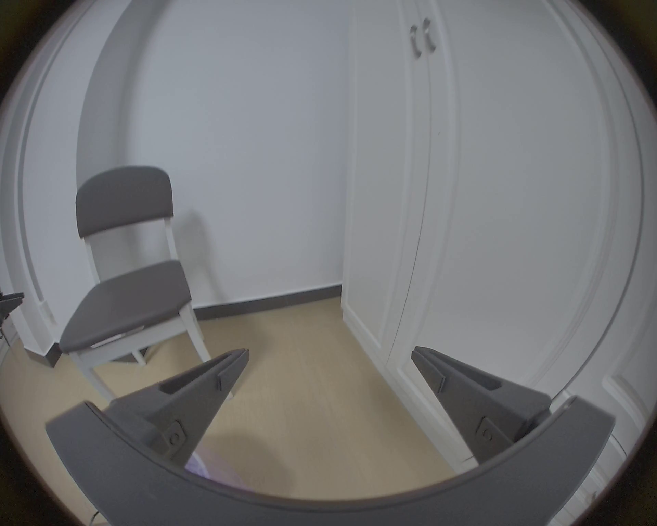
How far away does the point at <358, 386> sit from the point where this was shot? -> 0.578 m
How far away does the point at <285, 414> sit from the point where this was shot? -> 0.467 m
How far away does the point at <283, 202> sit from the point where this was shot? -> 0.807 m
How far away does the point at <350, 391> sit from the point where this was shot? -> 0.558 m
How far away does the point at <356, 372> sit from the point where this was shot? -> 0.639 m
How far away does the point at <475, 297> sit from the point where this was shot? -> 0.267 m
